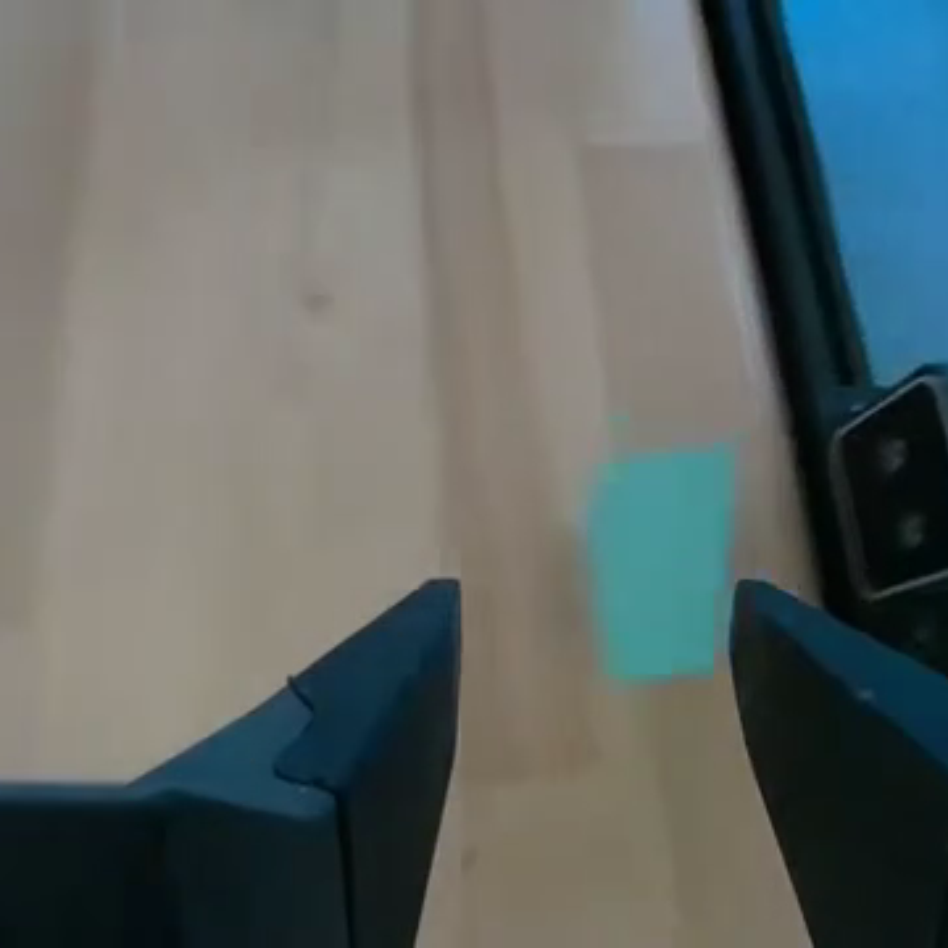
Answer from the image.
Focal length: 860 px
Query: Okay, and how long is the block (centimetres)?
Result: 6.7 centimeters
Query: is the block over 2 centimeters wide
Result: yes
